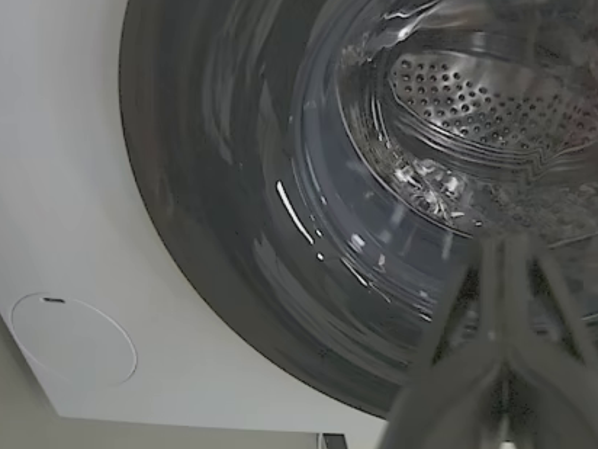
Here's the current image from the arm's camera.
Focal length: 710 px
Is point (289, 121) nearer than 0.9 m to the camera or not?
yes
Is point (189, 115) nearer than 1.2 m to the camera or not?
yes
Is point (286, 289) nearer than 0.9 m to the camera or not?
yes
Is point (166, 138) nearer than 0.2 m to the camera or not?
no
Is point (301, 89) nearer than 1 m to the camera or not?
yes
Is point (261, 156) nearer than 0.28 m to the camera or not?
no
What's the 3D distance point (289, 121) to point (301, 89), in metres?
0.025
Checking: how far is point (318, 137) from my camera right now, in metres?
0.511
